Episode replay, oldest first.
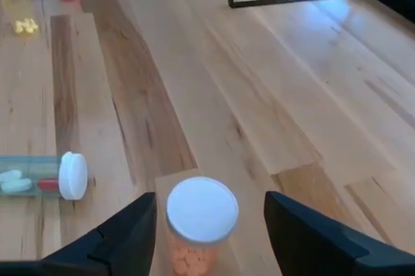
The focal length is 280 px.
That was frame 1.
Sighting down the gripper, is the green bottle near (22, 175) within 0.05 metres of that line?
Nope
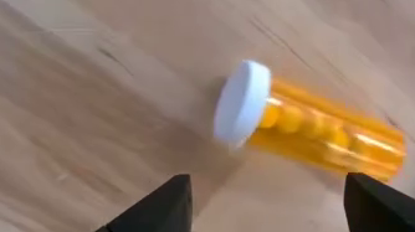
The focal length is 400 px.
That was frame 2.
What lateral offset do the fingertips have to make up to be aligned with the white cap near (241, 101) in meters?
For the white cap near (241, 101): 0.009 metres to the left.
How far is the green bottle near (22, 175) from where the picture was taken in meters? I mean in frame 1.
It's roughly 0.167 metres from the lens.
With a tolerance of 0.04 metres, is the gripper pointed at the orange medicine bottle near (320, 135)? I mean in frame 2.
Yep
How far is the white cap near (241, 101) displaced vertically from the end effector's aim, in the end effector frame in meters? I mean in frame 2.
0.020 metres up relative to the gripper axis.
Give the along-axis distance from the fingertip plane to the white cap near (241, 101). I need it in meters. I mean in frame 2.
Approx. 0.017 metres.
